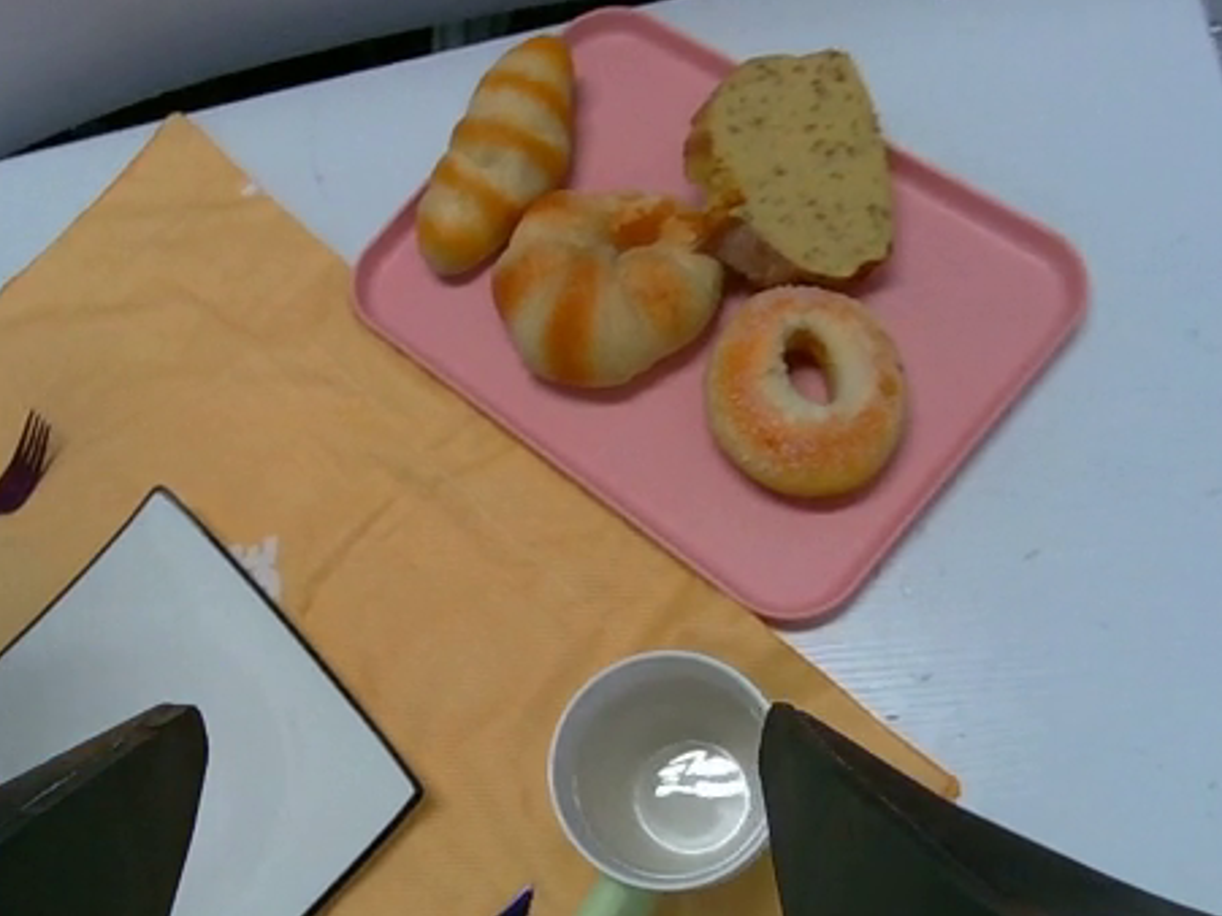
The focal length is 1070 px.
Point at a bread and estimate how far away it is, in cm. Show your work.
Position in the image: (508, 155)
Endpoints: (441, 275), (566, 50)
Span in the image = √((566 − 441)² + (275 − 50)²) = 257 px
True span ≈ 13.1 cm
Distance from the camera = focal length × true span ÷ span in the image = 1070 × 13.1 ÷ 257 = 54.5 cm
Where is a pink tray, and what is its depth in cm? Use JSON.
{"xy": [984, 291], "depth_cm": 47.9}
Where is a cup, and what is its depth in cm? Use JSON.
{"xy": [651, 757], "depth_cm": 44.9}
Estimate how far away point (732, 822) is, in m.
0.440
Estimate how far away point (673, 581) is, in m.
0.478
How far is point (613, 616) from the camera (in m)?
0.480
